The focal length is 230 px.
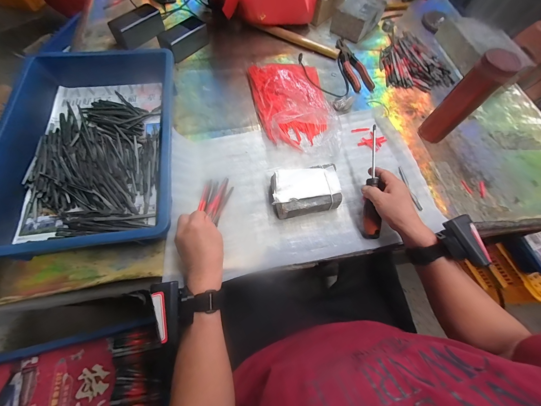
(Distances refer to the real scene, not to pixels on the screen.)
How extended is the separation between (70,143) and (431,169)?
29.48 inches

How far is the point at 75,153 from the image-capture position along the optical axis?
0.437 meters

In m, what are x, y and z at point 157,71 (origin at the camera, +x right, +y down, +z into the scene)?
(-0.267, -0.311, 0.547)

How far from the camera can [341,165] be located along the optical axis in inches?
19.62

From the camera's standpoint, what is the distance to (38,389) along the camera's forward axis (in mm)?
476

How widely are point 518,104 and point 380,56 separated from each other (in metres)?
0.393

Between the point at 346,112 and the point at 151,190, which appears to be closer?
the point at 151,190

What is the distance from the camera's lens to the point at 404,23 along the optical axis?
2.607ft

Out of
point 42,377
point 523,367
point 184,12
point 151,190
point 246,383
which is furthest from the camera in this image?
point 184,12

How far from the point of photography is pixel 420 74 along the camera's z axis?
0.625m

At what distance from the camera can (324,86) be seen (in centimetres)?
62.3

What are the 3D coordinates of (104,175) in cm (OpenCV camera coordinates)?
(-30.8, -5.1, 42.9)

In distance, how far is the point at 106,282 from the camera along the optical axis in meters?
0.361

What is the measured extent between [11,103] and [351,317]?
0.742 metres

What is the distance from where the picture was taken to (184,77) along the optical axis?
0.574 metres

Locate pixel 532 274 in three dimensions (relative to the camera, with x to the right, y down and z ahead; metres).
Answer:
(0.806, 0.219, 0.711)

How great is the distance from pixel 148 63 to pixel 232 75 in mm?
196

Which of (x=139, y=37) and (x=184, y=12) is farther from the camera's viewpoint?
(x=184, y=12)

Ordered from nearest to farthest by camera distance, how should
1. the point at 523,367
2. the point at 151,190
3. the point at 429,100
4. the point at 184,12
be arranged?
the point at 523,367
the point at 151,190
the point at 429,100
the point at 184,12

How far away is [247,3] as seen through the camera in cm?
56.4

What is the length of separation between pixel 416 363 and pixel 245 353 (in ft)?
0.836

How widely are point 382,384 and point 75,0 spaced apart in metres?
1.616

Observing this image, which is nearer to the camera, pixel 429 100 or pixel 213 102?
pixel 213 102
